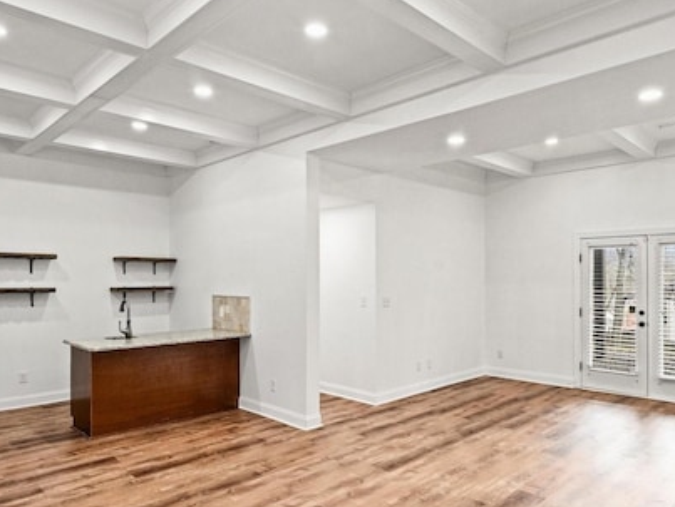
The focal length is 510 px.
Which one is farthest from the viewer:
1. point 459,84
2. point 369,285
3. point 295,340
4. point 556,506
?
point 369,285

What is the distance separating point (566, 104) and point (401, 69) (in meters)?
1.27

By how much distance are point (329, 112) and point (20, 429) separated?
4.28 meters

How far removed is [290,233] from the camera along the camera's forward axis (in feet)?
17.6

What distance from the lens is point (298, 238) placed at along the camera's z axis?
5.24m

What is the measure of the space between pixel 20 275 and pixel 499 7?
584 cm

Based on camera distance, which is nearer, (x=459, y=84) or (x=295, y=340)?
(x=459, y=84)

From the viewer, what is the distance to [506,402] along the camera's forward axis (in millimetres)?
5926

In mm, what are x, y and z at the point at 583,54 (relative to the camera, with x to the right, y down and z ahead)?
(1529, -1222, 3144)

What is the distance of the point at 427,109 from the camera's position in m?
4.02

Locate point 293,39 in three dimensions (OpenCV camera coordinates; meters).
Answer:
(-0.28, -1.45, 3.61)

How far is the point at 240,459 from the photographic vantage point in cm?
420

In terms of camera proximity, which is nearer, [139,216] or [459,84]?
[459,84]

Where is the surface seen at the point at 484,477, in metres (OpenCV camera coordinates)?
(1.12, 1.69, 3.68)

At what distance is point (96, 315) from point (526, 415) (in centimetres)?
536

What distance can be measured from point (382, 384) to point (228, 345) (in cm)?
189

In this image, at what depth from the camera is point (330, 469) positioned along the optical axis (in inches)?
155

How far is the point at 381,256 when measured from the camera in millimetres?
6217

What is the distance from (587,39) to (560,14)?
0.76 feet

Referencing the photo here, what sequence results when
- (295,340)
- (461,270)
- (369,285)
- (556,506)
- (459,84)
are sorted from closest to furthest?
(556,506)
(459,84)
(295,340)
(369,285)
(461,270)

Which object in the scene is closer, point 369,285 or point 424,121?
point 424,121

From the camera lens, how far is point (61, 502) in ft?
11.3

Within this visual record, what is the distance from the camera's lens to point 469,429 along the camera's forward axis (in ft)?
16.1
